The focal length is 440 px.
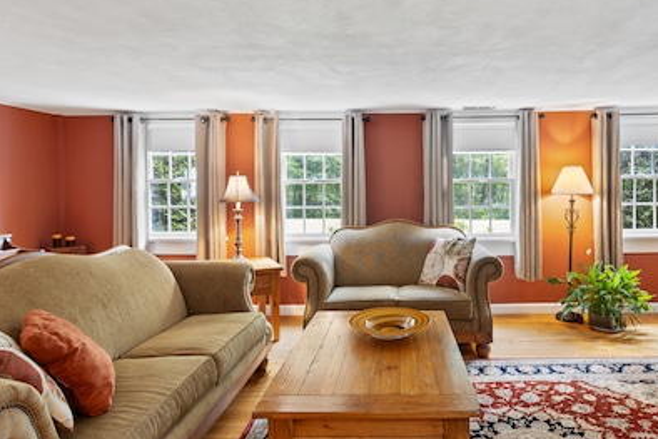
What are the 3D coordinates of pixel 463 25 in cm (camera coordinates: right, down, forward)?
(72, -103, 219)

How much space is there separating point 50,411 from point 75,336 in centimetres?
41

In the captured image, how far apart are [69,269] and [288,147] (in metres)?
2.79

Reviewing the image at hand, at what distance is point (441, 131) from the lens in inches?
180

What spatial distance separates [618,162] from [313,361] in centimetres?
399

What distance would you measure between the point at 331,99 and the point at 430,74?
122 centimetres

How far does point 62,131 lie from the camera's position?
543 cm

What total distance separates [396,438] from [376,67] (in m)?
2.32

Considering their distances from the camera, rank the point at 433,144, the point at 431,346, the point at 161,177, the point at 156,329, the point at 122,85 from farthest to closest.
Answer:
1. the point at 161,177
2. the point at 433,144
3. the point at 122,85
4. the point at 156,329
5. the point at 431,346

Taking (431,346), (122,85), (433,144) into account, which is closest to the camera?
(431,346)

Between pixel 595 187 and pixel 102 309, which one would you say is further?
pixel 595 187

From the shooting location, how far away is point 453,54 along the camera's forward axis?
2.67m

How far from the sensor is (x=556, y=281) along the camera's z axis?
4288 millimetres

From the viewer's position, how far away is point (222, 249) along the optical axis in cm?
502

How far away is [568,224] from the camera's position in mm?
4496

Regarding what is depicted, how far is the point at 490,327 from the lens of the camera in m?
3.49

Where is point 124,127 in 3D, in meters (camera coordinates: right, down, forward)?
(-2.20, -1.04, 5.14)

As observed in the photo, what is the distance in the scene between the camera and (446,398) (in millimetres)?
1761

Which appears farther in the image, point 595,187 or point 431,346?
point 595,187

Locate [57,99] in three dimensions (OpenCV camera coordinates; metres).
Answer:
(-2.50, -1.15, 4.44)

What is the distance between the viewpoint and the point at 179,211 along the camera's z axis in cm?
538

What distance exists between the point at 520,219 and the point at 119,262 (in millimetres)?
3718
